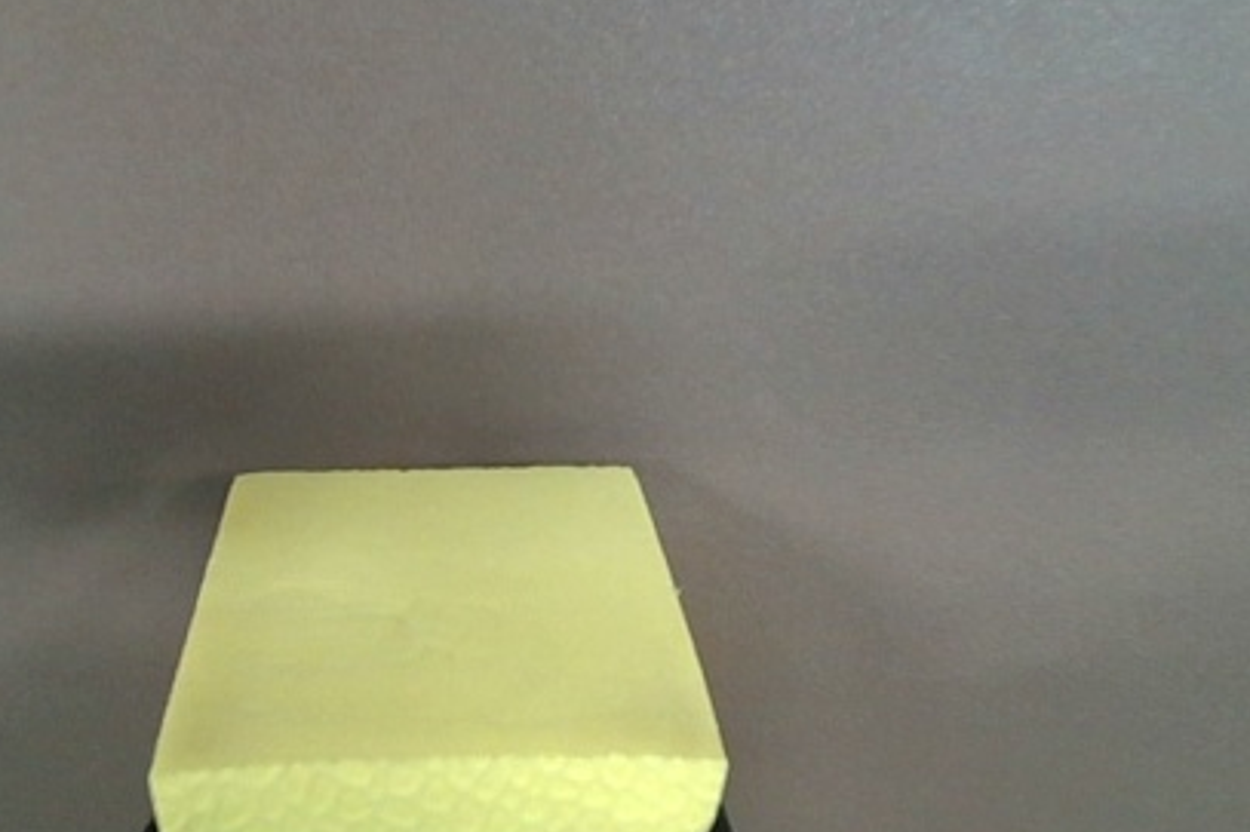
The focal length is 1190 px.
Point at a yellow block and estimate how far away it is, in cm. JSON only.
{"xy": [440, 756], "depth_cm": 11.1}
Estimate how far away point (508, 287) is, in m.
0.184
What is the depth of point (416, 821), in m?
0.113
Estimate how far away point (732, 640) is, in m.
0.195
